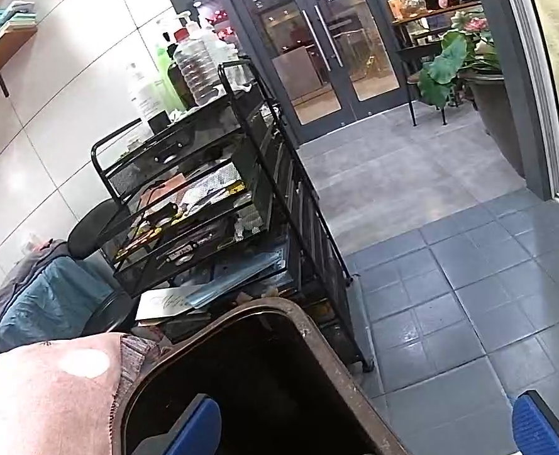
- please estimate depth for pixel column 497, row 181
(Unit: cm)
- 179.0 cm
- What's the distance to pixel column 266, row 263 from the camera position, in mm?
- 786 mm
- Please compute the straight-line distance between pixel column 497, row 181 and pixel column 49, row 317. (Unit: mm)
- 2074 mm
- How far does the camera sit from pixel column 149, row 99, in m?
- 0.871 m
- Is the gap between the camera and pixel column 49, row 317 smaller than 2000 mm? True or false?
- true
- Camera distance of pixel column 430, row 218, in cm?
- 176.4 cm
